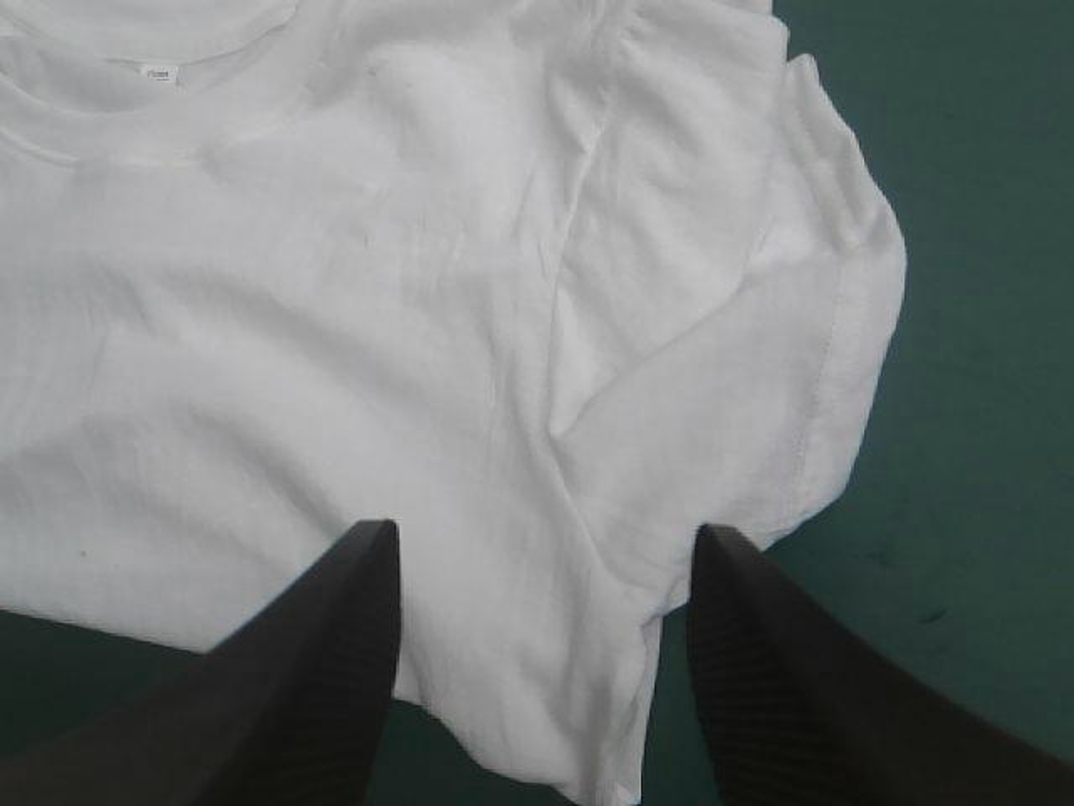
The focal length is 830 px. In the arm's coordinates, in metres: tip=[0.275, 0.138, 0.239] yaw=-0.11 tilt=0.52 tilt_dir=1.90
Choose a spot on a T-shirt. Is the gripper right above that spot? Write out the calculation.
T-shirt: pixel (336, 304)
Going straight down, the gripper lands at: (645, 514)
Error right in the image ≈ -0.107 m
Error up in the image ≈ 0.070 m
Image right, in the arm's axes = (cos(yaw), sin(yaw)) = (cos(-0.11), sin(-0.11)) = (0.994, -0.110)
Image up, in the arm's axes = (-sin(yaw), cos(yaw)) = (0.110, 0.994)
Move = error right × image right + error up × image up = -0.107 × (0.994, -0.110) + 0.070 × (0.110, 0.994) = (-0.099, 0.081) m
New position = tip + move = (0.275, 0.138) + (-0.099, 0.081) = (0.176, 0.219) m
Length of the move = √((-0.099)² + 0.081²) = 0.128 m
Lined up (within 0.02 m)? 0.128 ≥ 0.02, so no
